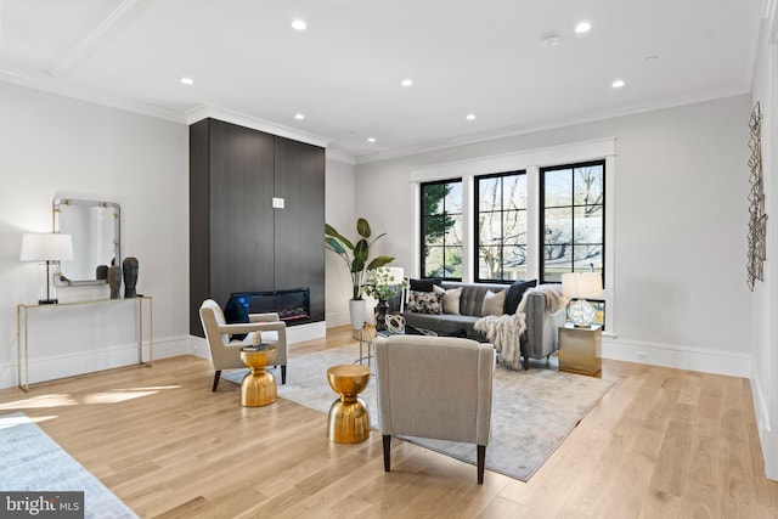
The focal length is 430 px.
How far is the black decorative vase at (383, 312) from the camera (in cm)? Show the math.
Edge pixels: (383, 298), (379, 331)
True size ≈ 35.6 cm
Apparent size = √((383 − 379)² + (331 − 298)²) = 33 px
Depth = focal length × true size ÷ apparent size = 430 × 35.6 ÷ 33 = 463.9 cm
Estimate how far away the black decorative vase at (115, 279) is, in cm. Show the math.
Edge pixels: (115, 264), (112, 299)
True size ≈ 37.5 cm
Apparent size = √((115 − 112)² + (299 − 264)²) = 35 px
Depth = focal length × true size ÷ apparent size = 430 × 37.5 ÷ 35 = 460.7 cm
